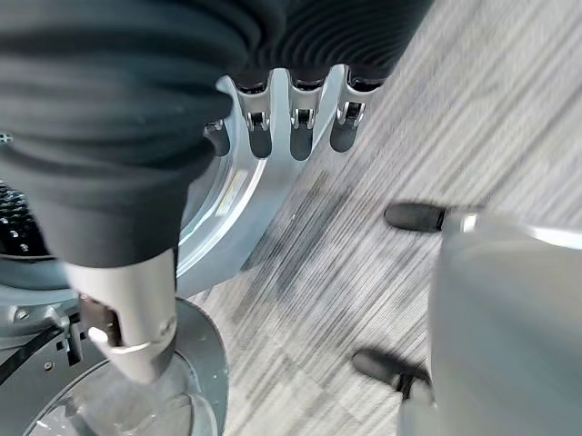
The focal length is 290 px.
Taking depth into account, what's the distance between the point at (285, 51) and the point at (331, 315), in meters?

Around 0.649 meters, point to point.

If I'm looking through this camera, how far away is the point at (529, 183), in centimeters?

About 48.6 centimeters.

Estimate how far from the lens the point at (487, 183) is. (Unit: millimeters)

Roughly 509 millimeters.

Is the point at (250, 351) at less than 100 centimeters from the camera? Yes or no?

yes

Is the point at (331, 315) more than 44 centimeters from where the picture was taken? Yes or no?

yes

